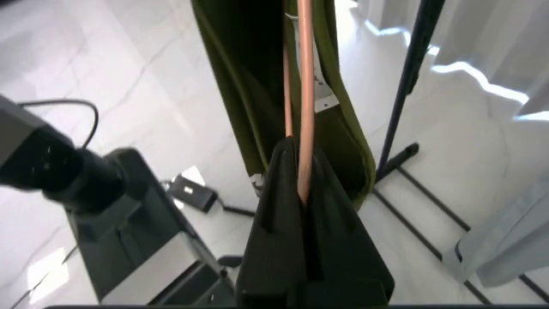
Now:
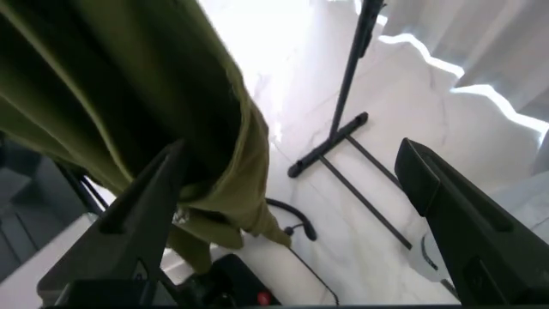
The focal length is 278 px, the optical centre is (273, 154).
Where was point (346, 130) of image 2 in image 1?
[395, 160]
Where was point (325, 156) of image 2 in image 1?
[375, 186]
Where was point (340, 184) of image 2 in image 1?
[391, 214]
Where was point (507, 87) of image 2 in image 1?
out of view
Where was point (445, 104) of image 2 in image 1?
[506, 133]
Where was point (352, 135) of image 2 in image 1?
[402, 165]
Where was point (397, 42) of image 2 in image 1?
[450, 71]
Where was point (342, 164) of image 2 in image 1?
[392, 194]
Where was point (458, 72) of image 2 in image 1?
[522, 98]
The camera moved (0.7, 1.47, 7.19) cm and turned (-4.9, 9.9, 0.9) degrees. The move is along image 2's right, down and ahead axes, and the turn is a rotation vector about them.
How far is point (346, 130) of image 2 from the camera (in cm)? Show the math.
Match in image 1: (395, 160)
Lens distortion: small
Corrected for the turn = (395, 160) rotated by (4.9, -9.9, -0.9) degrees = (341, 135)
Disparity in x = 341 − 346 = -5 px, too small to triangulate
Depth ≈ 109.6 cm
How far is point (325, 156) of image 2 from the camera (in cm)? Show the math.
Match in image 1: (375, 186)
Lens distortion: small
Corrected for the turn = (375, 186) rotated by (4.9, -9.9, -0.9) degrees = (323, 160)
Disparity in y = 160 − 156 = 4 px, too small to triangulate
Depth ≈ 108.0 cm
